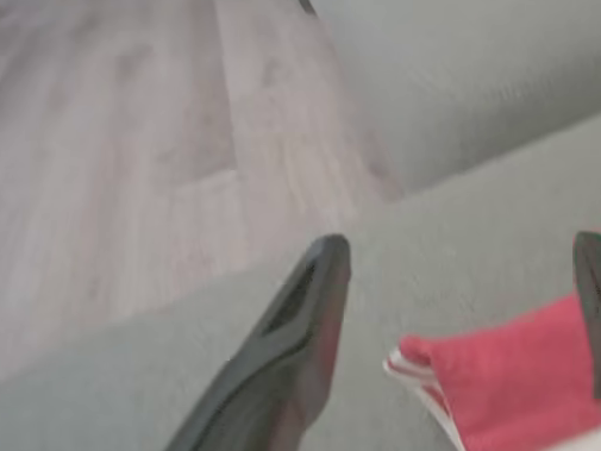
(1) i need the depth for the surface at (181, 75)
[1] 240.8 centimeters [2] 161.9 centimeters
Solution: 2
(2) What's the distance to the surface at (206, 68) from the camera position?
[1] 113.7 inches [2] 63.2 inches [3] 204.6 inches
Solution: 2
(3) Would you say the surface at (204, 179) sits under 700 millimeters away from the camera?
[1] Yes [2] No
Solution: 2
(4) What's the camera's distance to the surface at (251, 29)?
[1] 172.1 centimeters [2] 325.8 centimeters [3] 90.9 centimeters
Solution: 1
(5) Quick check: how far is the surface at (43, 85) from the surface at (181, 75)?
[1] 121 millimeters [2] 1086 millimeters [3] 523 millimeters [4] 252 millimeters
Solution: 3
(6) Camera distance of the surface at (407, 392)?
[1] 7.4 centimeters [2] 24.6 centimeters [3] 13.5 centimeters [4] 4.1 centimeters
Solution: 2
